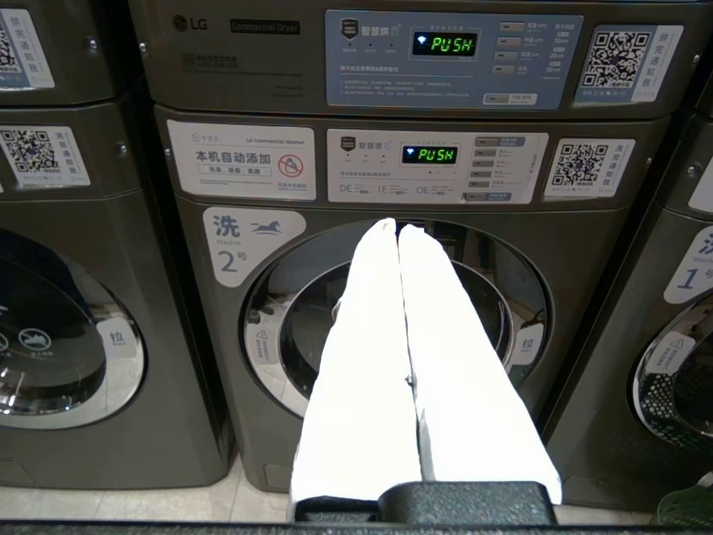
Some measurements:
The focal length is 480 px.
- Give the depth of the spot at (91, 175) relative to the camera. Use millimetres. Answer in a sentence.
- In camera coordinates, the spot at (91, 175) has a depth of 667 millimetres.
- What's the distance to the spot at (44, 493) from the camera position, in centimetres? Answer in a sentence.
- Looking through the camera, the spot at (44, 493) is about 120.3 centimetres away.
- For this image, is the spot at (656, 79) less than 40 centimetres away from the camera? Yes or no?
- no
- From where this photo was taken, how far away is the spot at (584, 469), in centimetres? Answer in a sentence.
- The camera is separated from the spot at (584, 469) by 109.7 centimetres.
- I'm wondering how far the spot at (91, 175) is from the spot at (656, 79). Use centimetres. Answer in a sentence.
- In the real scene, the spot at (656, 79) and the spot at (91, 175) are separated by 72.9 centimetres, point to point.
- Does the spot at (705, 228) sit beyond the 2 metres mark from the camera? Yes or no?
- no
